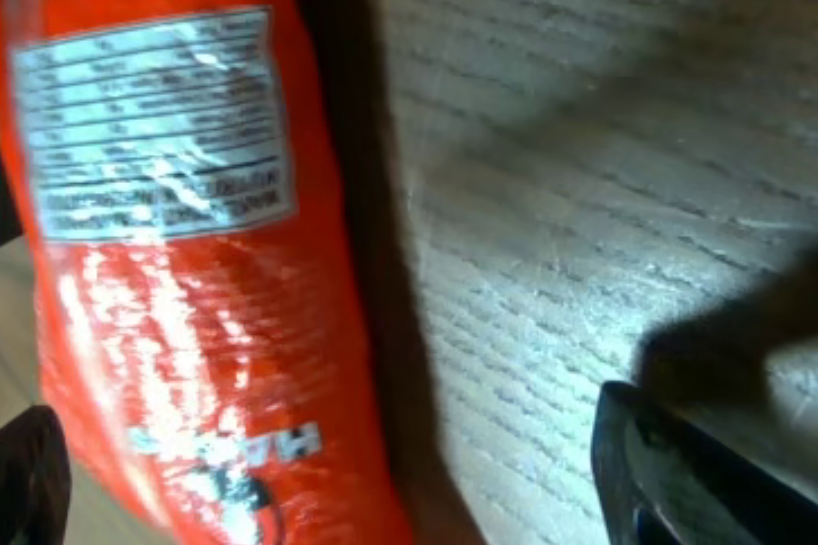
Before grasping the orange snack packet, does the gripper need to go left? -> Yes
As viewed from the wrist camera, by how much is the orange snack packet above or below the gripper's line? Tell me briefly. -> Looks like 5.2 cm up.
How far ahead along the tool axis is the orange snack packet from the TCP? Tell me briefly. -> 3.3 cm along the approach axis.
